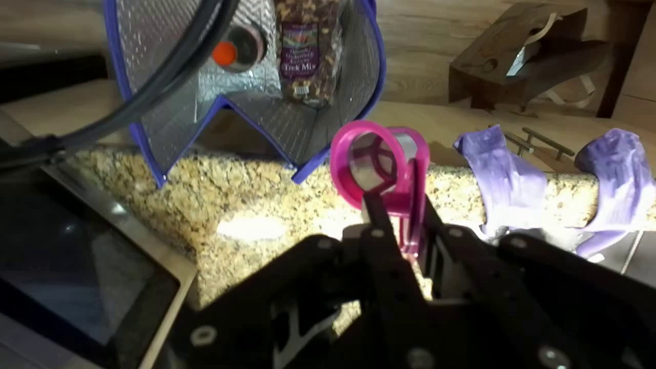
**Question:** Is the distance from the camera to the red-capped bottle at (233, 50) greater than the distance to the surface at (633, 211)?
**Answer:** No.

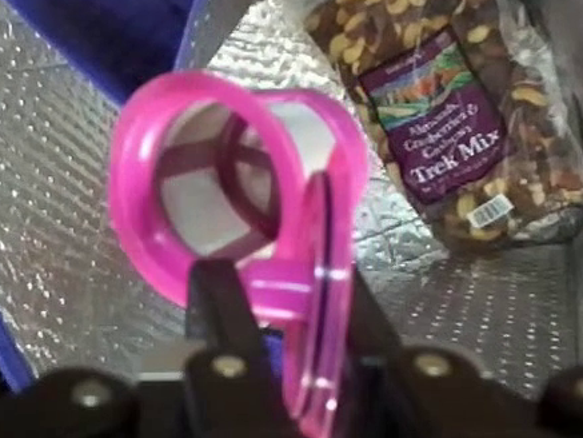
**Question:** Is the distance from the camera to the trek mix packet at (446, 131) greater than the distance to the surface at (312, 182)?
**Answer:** Yes.

